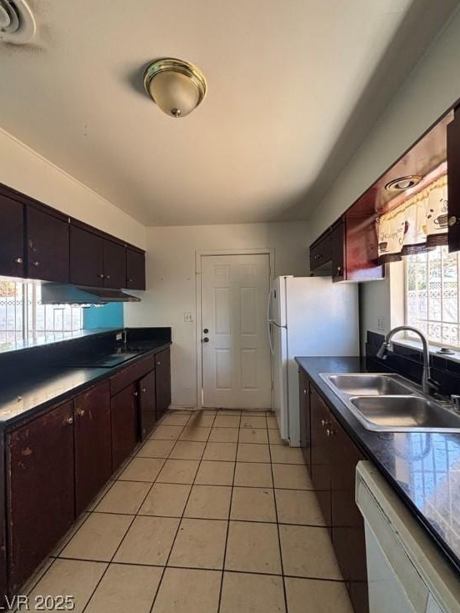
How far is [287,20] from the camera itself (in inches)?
36.9

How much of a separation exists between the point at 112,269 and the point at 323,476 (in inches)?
98.3

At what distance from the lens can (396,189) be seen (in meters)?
1.59

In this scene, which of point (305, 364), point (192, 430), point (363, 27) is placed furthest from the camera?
point (192, 430)

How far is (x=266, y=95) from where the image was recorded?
4.24 ft

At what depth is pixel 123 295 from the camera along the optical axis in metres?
2.79

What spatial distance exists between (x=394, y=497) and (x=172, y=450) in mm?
2162

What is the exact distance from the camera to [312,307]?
257cm

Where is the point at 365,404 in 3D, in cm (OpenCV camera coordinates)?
(79, 56, 158)

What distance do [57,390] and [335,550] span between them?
1777 mm

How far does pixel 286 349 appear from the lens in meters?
2.57

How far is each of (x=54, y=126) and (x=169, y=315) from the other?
238cm

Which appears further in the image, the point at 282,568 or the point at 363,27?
the point at 282,568

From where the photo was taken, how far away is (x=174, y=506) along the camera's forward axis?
1882 millimetres

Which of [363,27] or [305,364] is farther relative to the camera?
[305,364]

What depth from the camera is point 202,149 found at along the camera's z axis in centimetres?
175

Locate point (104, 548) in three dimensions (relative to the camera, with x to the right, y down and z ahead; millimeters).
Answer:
(-724, 1391, 1579)

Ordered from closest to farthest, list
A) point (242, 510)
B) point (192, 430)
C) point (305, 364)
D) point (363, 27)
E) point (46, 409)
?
point (363, 27) → point (46, 409) → point (242, 510) → point (305, 364) → point (192, 430)

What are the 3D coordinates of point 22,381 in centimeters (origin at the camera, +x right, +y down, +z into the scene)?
(-140, 50, 181)

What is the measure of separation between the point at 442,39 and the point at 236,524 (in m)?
2.58

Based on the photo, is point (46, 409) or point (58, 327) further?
point (58, 327)

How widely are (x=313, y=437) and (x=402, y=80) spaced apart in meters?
2.07

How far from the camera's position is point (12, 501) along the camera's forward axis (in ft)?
4.07
